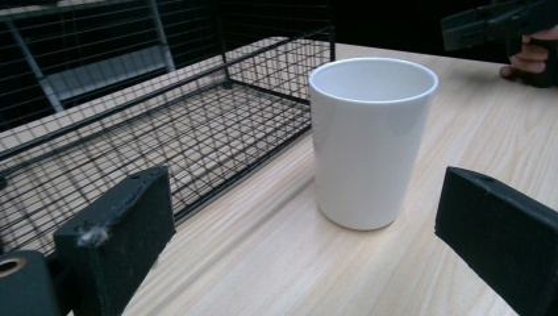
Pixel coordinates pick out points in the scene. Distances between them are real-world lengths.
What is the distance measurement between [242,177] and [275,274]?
0.10 m

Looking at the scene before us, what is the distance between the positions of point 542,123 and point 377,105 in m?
0.28

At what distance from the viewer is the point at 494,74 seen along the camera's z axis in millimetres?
406

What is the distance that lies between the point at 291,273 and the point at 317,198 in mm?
59

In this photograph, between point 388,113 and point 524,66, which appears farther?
point 524,66

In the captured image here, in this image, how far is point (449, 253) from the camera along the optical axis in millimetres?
182

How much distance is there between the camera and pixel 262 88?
422 mm

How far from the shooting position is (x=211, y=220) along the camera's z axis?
0.22m

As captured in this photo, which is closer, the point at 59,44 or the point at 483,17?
the point at 483,17

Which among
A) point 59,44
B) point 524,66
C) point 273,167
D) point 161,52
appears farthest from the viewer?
point 161,52

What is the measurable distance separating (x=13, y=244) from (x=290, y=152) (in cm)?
23.6

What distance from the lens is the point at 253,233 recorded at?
0.682 feet

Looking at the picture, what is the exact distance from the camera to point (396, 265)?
7.01 inches

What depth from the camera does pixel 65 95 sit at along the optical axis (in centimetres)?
169.6

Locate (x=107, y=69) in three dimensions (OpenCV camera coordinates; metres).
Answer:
(-1.126, -0.584, 1.859)

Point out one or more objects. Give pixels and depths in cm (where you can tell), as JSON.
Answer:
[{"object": "basket", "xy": [163, 125]}, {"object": "cup", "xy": [369, 140], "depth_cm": 15.4}]

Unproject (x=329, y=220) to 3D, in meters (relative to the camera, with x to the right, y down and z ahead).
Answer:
(0.037, 0.046, 0.212)

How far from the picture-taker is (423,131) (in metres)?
0.16
